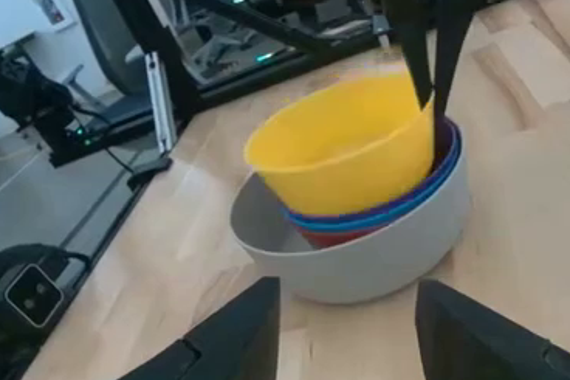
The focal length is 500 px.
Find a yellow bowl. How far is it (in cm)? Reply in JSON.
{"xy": [343, 162], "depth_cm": 25.7}
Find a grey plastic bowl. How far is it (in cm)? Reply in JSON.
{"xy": [350, 272], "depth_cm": 27.6}
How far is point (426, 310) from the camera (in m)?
0.10
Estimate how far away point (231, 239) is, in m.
0.43
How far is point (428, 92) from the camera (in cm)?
28.0
